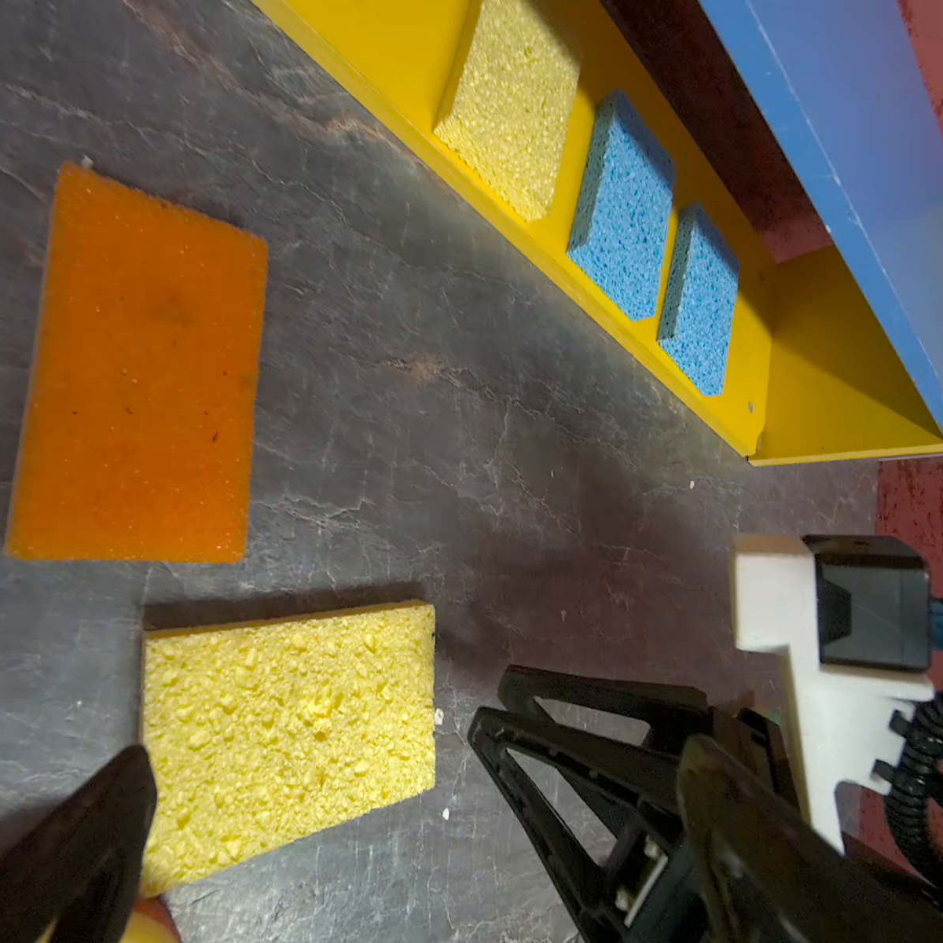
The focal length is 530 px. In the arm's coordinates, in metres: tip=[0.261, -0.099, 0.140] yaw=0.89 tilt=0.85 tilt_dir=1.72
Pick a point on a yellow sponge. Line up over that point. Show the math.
Yellow sponge: pixel (289, 712)
Spot straight below the gripper: (217, 652)
Offset right in the image ≈ 0.028 m
Offset up in the image ≈ -0.024 m
Image right, in the arm's axes = (cos(yaw), sin(yaw)) = (cos(0.89), sin(0.89)) = (0.629, 0.777)
Image up, in the arm's axes = (-sin(yaw), cos(yaw)) = (-0.777, 0.629)
Move = offset right × image right + offset up × image up = 0.028 × (0.629, 0.777) + (-0.024) × (-0.777, 0.629) = (0.036, 0.007) m
Target = tip + move = (0.261, -0.099) + (0.036, 0.007) = (0.297, -0.092) m
Distance to move = √(0.036² + 0.007²) = 0.037 m
Lined up to begin with (within 0.02 m)? 0.037 ≥ 0.02, so no
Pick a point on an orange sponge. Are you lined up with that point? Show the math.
Orange sponge: pixel (132, 476)
Spot straight below the gripper: (217, 652)
Offset right in the image ≈ -0.031 m
Offset up in the image ≈ 0.057 m
Image right, in the arm's axes = (cos(yaw), sin(yaw)) = (cos(0.89), sin(0.89)) = (0.629, 0.777)
Image up, in the arm's axes = (-sin(yaw), cos(yaw)) = (-0.777, 0.629)
Move = offset right × image right + offset up × image up = -0.031 × (0.629, 0.777) + 0.057 × (-0.777, 0.629) = (-0.064, 0.012) m
Target = tip + move = (0.261, -0.099) + (-0.064, 0.012) = (0.197, -0.087) m
Distance to move = √((-0.064)² + 0.012²) = 0.065 m
Lined up (within 0.02 m)? 0.065 ≥ 0.02, so no
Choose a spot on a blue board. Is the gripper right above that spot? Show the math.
Blue board: pixel (823, 56)
Spot straight below the gripper: (217, 652)
Offset right in the image ≈ 0.205 m
Offset up in the image ≈ 0.232 m
Image right, in the arm's axes = (cos(yaw), sin(yaw)) = (cos(0.89), sin(0.89)) = (0.629, 0.777)
Image up, in the arm's axes = (-sin(yaw), cos(yaw)) = (-0.777, 0.629)
Move = offset right × image right + offset up × image up = 0.205 × (0.629, 0.777) + 0.232 × (-0.777, 0.629) = (-0.051, 0.305) m
Target = tip + move = (0.261, -0.099) + (-0.051, 0.305) = (0.210, 0.206) m
Distance to move = √((-0.051)² + 0.305²) = 0.309 m
Lined up (within 0.02 m)? 0.309 ≥ 0.02, so no
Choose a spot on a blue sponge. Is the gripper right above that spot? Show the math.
Blue sponge: pixel (619, 233)
Spot straight below the gripper: (217, 652)
Offset right in the image ≈ 0.234 m
Offset up in the image ≈ 0.216 m
Image right, in the arm's axes = (cos(yaw), sin(yaw)) = (cos(0.89), sin(0.89)) = (0.629, 0.777)
Image up, in the arm's axes = (-sin(yaw), cos(yaw)) = (-0.777, 0.629)
Move = offset right × image right + offset up × image up = 0.234 × (0.629, 0.777) + 0.216 × (-0.777, 0.629) = (-0.021, 0.318) m
Target = tip + move = (0.261, -0.099) + (-0.021, 0.318) = (0.240, 0.219) m
Distance to move = √((-0.021)² + 0.318²) = 0.319 m
Lined up (within 0.02 m)? 0.319 ≥ 0.02, so no
